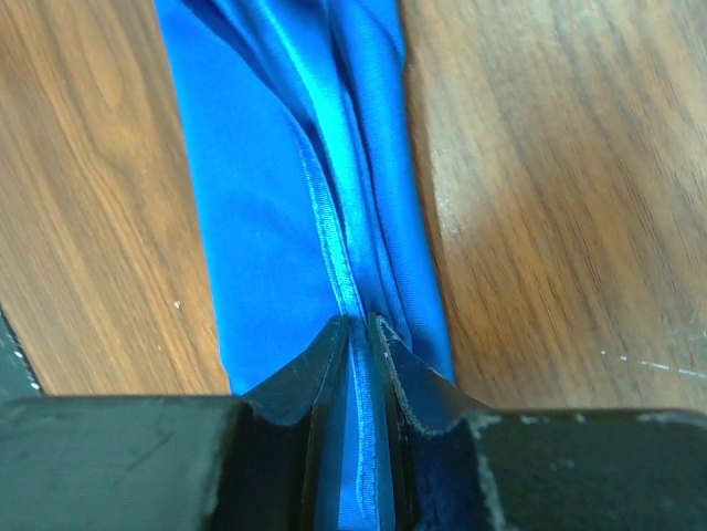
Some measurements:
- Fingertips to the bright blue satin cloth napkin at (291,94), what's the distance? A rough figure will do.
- 0.08 m, roughly.
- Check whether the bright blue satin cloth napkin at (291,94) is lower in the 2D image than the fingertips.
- No.
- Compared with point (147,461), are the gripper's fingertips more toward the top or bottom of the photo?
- The gripper's fingertips are closer to the top edge than point (147,461).
